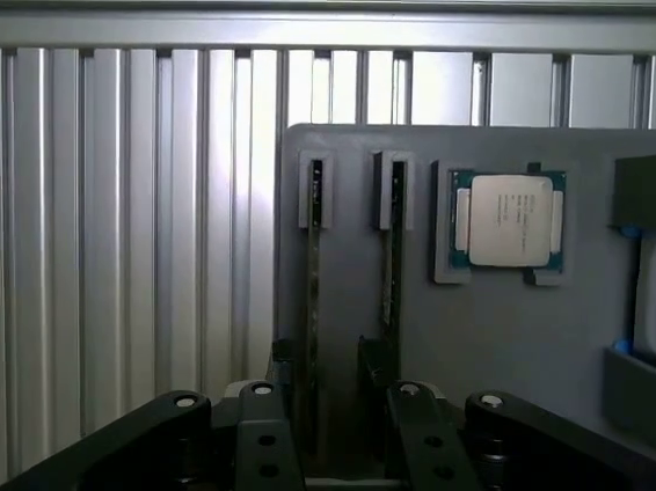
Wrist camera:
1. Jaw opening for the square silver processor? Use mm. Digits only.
49
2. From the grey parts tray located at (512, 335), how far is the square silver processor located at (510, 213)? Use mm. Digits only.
62
